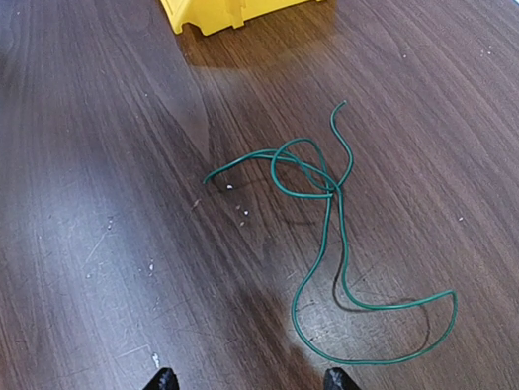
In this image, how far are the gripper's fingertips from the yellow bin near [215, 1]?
approximately 275 mm
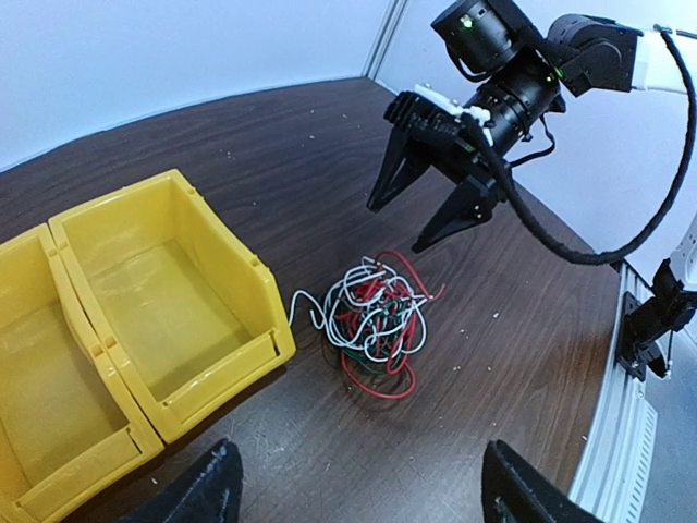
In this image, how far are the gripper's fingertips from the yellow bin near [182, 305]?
approximately 248 mm
